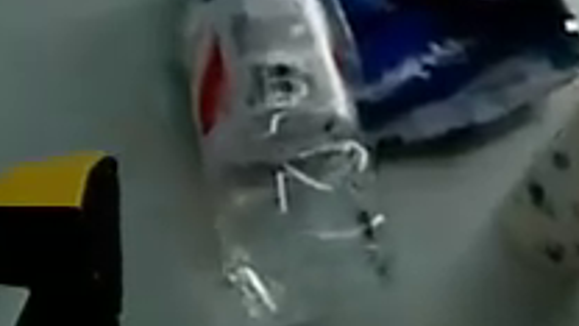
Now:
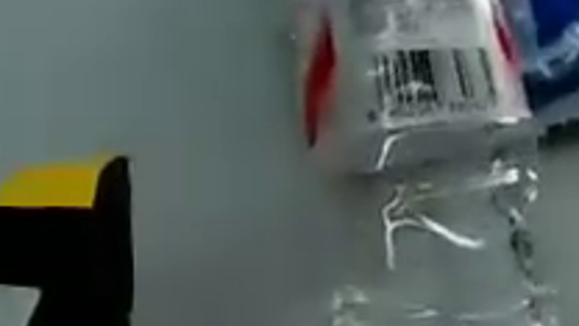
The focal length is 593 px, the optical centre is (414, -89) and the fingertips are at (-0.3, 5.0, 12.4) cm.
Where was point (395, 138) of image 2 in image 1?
[280, 116]
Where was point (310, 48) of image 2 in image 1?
[202, 66]
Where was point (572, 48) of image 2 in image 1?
[390, 85]
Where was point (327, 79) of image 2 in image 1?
[218, 83]
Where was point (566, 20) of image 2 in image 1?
[385, 66]
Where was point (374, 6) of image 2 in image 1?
[251, 35]
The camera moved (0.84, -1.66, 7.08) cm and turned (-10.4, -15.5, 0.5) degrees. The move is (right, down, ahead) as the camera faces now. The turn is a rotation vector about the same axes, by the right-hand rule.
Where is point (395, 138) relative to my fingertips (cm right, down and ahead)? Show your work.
Same point in image 1: (280, 116)
Lens distortion: large, but it has little effect on this depth
Corrected for the turn = (280, 116) rotated by (10.4, 15.5, -0.5) degrees = (447, -2)
Parallax in y = -2 − 138 = -140 px
Pixels from centre = -2 − (-89) = 87 px
Depth = (focal length × move down − pixels from centre × move ahead) / parallax = (593 × (-1.66) − 87 × 7.08) / (-140) = (-984.38 − 615.96) / (-140) = -1600.34 / (-140) = 11.4 cm
Right of the camera ≈ -0.4 cm
Down from the camera ≈ 4.6 cm
Offset = (right, down, depth) − fingertips = (-0.4, 4.6, 11.4) − (-0.3, 5.0, 12.4) = (-0.1, -0.4, -1.0) cm
Would the fingertips close on that exact spot? yes
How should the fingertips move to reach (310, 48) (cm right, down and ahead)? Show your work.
Same point in image 1: (202, 66)
Lens distortion: too large to triangulate
Depth ≈ 14.1 cm
Right of the camera = (x − centre x) × depth / focal length = (310 − 414) × 14.1 / 593 = -2.5 cm
Down from the camera = (y − centre y) × depth / focal length = (48 − (-89)) × 14.1 / 593 = 3.3 cm
Offset = (right, down, depth) − fingertips = (-2.5, 3.3, 14.1) − (-0.3, 5.0, 12.4) = (-2.2, -1.7, 1.7) cm
Would the fingertips close on that exact spot? no
